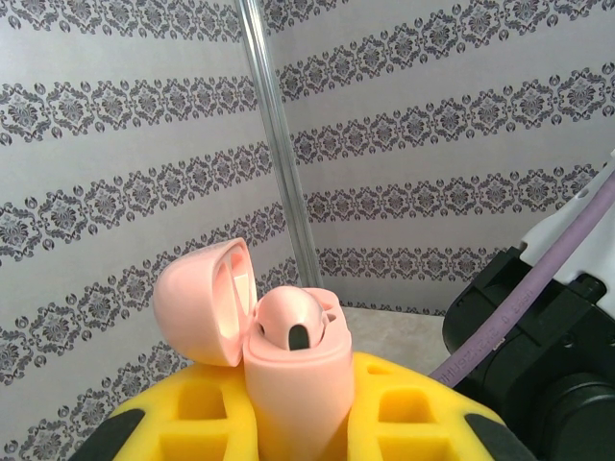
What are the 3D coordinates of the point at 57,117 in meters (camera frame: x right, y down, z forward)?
(-0.322, -0.153, 0.494)

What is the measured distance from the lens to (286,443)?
65 mm

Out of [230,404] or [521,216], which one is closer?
[230,404]

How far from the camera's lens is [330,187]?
0.812 meters

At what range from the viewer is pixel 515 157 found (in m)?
0.597

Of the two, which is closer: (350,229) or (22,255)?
(22,255)

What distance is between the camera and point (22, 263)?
460mm

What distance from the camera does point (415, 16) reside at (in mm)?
607

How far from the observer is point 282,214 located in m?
0.860

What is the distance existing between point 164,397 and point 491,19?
669 millimetres

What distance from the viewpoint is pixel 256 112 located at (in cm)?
79.8

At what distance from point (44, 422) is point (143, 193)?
1.092ft

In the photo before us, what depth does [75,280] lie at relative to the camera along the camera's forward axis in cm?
50.8

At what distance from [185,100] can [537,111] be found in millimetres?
565

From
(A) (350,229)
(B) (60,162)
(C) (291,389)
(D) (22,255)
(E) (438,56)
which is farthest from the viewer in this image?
(A) (350,229)

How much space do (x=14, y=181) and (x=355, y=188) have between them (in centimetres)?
56.4

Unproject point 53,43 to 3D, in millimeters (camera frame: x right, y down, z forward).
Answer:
(-326, -250, 492)

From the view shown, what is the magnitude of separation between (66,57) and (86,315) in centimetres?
35.2

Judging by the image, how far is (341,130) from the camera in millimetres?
751

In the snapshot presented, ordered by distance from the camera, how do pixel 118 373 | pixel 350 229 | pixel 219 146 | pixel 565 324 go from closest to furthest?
pixel 565 324 → pixel 118 373 → pixel 219 146 → pixel 350 229

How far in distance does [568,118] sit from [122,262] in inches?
27.07

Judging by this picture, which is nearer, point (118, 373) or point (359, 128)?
point (118, 373)

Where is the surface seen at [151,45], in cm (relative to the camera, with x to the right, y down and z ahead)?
(-24.2, -30.4, 60.5)
